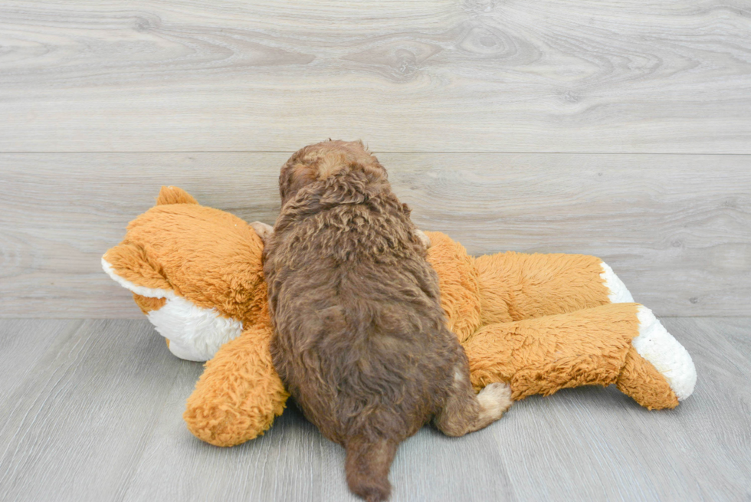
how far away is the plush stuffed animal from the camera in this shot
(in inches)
28.3 inches
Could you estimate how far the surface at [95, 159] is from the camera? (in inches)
29.6 inches
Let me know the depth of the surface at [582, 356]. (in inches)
25.8 inches
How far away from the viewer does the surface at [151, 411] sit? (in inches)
26.1 inches
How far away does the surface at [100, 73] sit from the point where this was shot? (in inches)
28.6 inches
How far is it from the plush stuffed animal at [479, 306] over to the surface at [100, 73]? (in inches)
18.6 inches
